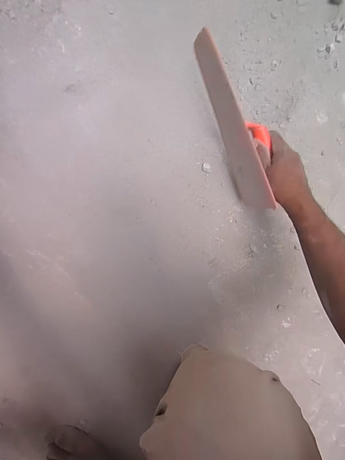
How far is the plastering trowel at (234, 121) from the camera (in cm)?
45.1
